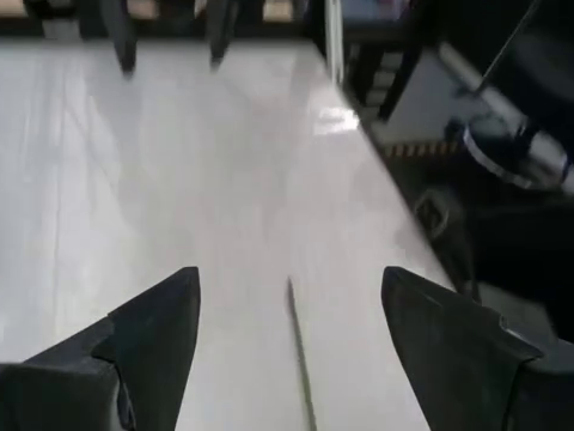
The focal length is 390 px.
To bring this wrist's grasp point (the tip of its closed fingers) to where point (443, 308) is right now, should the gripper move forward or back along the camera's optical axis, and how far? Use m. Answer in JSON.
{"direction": "back", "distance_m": 0.030}

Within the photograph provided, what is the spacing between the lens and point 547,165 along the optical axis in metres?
1.736

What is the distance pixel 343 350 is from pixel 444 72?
2614mm

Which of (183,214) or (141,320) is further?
(183,214)

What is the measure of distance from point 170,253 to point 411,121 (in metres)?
2.013

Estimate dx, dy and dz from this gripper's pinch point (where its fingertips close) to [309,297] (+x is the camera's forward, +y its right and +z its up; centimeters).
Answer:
(28.4, 2.0, -6.3)

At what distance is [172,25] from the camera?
0.628 meters

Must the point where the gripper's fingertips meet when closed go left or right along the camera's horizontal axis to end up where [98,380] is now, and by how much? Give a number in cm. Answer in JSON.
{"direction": "left", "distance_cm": 2.7}

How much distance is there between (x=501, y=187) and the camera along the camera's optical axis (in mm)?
1787

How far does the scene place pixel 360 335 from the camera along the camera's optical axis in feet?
1.243

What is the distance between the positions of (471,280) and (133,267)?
0.355m

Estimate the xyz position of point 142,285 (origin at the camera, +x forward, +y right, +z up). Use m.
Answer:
(0.365, -0.140, -0.068)

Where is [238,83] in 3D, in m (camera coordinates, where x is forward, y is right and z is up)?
(0.599, -0.076, 0.205)

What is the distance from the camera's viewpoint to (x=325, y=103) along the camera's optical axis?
611 millimetres

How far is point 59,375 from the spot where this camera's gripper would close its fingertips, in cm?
7.3

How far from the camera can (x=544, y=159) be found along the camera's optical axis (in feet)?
5.743

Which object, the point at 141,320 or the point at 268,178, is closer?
the point at 141,320

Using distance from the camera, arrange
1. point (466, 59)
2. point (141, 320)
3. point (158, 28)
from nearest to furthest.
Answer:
point (141, 320), point (158, 28), point (466, 59)

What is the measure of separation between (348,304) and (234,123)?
29.3cm

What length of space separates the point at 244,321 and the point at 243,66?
0.437 metres

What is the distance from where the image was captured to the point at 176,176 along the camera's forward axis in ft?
1.504

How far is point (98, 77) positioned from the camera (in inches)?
21.40

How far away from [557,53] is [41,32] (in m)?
1.877

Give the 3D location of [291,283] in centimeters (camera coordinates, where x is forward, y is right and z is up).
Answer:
(40.1, 0.3, -7.0)

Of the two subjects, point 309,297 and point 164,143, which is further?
point 164,143

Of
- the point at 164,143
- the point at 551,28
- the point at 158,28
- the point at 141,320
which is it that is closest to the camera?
the point at 141,320

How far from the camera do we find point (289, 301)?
387mm
